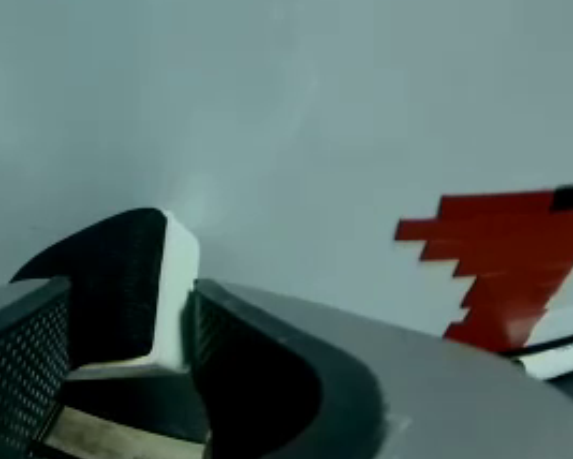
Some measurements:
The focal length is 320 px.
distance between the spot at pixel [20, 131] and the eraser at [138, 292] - 8 centimeters.
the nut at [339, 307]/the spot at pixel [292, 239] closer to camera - Nut not visible.
